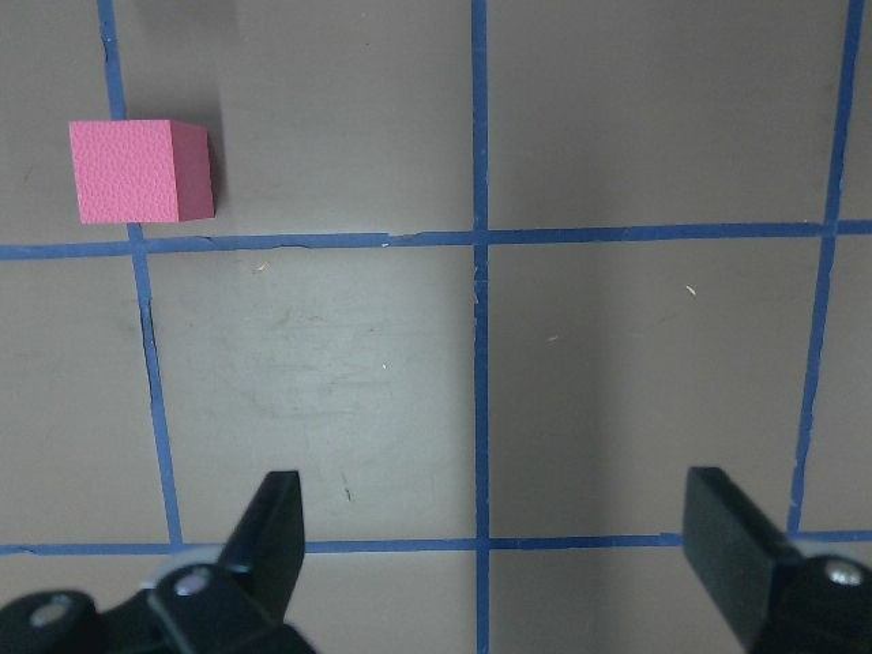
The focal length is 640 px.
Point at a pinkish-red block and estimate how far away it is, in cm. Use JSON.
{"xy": [141, 169], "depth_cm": 37.3}
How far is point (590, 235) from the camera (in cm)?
43.9
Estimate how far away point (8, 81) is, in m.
0.419
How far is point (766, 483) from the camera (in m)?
0.483
